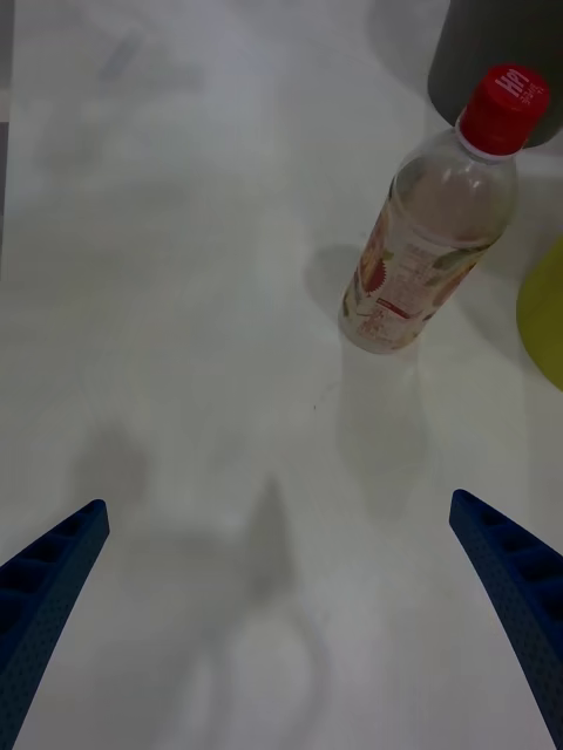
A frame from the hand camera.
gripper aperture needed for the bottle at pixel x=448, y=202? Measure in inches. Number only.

2.5

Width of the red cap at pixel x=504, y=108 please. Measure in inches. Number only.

1.2

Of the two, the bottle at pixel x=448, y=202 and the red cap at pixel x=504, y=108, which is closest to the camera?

red cap

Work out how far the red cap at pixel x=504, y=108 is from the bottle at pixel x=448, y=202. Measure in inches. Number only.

1.9

